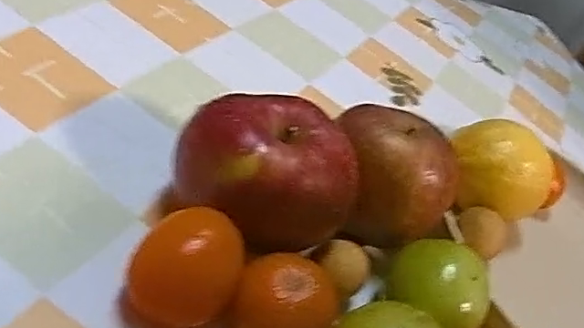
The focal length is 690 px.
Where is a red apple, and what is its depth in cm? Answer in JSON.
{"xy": [268, 159], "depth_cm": 23.7}
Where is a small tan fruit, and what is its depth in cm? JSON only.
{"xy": [344, 258], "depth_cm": 26.8}
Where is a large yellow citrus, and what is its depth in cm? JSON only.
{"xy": [506, 168], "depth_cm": 32.8}
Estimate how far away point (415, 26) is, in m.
0.529
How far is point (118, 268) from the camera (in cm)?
24.6
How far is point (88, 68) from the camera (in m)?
0.315
